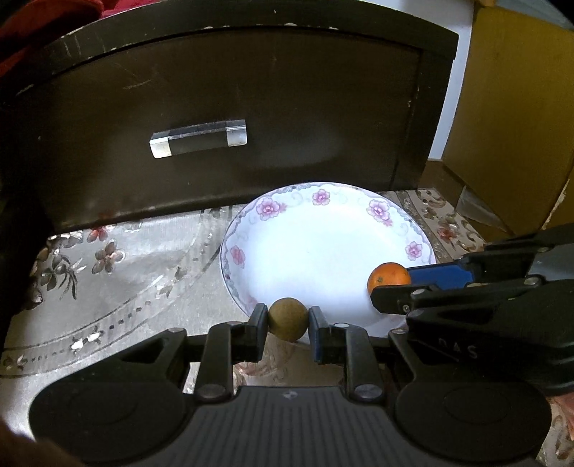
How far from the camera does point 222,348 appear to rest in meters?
0.083

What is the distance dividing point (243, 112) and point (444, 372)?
24.1 cm

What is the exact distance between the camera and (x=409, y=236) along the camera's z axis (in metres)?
0.231

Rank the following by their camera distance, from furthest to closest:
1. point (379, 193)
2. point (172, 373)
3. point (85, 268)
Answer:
1. point (379, 193)
2. point (85, 268)
3. point (172, 373)

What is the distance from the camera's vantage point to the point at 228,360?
0.077 m

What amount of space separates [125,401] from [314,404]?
0.047m

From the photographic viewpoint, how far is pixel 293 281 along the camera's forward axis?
0.222 meters

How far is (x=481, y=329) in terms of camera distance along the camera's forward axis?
0.064 meters

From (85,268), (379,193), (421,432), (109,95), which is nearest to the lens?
(421,432)

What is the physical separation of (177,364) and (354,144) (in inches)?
10.52

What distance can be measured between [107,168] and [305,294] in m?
0.232

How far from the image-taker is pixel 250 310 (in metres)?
0.172

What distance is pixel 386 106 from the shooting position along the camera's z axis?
23.8 centimetres

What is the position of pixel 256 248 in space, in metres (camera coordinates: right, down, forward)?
(-0.029, -0.001, 0.239)

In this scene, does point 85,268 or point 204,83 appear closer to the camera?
point 204,83

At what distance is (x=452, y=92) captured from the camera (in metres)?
0.601

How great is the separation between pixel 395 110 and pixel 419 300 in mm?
221

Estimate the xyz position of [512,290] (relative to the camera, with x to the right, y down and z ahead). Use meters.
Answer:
(0.086, 0.016, 0.075)

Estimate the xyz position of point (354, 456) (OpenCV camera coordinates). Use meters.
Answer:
(0.013, 0.040, 0.039)

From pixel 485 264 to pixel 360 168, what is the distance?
19.8 centimetres

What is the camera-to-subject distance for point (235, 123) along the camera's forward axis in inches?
8.59

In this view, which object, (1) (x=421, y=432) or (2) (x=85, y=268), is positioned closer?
(1) (x=421, y=432)

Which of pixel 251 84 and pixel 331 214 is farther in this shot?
pixel 331 214
